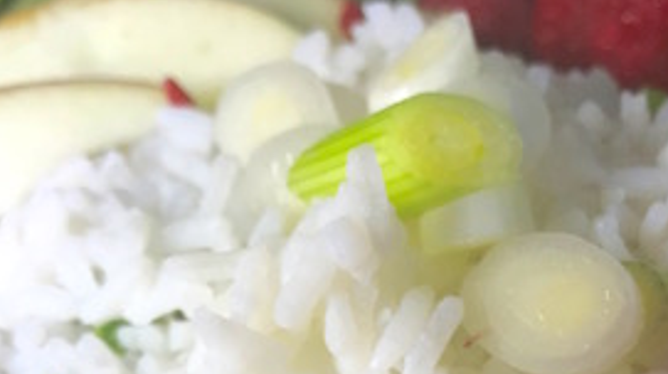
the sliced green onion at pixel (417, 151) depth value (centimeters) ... 16.8
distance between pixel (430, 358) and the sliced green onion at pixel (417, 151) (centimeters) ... 1.6
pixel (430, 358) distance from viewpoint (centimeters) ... 16.5
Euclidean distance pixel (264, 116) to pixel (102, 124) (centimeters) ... 1.9
